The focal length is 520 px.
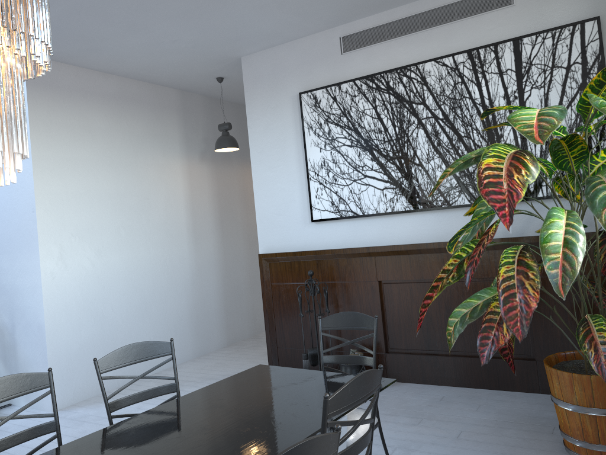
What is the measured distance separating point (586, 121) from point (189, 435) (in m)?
2.58

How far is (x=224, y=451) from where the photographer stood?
6.15ft

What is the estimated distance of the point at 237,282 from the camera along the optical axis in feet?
23.4

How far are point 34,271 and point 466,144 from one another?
4.03m

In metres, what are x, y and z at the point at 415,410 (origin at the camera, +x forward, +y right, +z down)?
(3.96, 0.85, 1.54)

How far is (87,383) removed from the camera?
5.10 metres

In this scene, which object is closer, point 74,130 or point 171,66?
point 74,130

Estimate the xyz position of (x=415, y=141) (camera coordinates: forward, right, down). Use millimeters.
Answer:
(4539, 976, -558)

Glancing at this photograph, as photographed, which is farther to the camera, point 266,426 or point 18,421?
point 18,421

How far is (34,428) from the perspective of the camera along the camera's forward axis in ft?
7.46

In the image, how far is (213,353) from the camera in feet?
21.2

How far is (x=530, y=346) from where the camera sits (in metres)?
4.13

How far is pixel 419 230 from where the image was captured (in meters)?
4.57

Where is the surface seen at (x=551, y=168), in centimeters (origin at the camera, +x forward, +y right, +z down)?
(315, 150, -23)

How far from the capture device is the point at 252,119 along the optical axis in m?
5.51

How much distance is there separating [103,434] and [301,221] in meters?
3.25

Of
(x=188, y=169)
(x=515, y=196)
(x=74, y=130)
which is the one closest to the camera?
(x=515, y=196)

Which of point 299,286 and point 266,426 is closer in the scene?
point 266,426

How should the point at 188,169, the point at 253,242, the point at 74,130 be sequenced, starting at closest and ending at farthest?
the point at 74,130, the point at 188,169, the point at 253,242

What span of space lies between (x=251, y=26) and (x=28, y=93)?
2176 millimetres

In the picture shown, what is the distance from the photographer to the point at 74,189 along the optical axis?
5.20 meters

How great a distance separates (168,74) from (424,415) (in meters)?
4.37

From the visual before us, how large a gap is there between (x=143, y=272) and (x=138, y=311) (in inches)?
16.8
